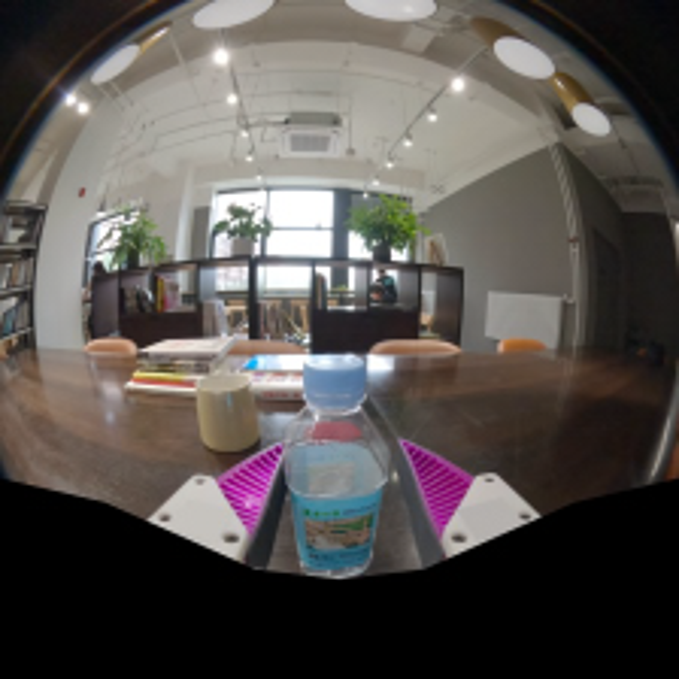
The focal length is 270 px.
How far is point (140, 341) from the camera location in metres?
1.52

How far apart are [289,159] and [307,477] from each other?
6706 mm

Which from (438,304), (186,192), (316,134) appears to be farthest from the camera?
(186,192)

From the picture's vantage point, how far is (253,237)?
171.5cm

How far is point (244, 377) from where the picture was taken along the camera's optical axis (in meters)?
0.37

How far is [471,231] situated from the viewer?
4140mm

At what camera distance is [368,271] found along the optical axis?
68.34 inches

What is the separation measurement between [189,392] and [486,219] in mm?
4722

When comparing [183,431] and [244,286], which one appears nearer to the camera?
[183,431]

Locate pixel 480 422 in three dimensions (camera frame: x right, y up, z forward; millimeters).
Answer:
(242, -145, 395)

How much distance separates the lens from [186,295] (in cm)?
531.8

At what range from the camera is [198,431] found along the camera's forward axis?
0.35 metres

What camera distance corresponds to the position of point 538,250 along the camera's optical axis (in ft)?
8.54

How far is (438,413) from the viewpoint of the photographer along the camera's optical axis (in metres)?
0.45

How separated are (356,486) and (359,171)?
6.71 metres

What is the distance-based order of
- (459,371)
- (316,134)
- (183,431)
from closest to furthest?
(183,431)
(459,371)
(316,134)

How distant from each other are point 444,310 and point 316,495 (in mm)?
2215

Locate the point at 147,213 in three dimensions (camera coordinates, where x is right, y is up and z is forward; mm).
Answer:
(-4718, 3049, 4564)

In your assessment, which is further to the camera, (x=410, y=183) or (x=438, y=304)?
(x=410, y=183)

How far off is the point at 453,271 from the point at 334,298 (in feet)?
13.70

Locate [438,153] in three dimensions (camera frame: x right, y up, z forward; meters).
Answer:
(1.992, 3.787, 4.131)

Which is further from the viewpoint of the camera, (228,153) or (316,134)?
(228,153)

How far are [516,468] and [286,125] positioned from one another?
388.3cm
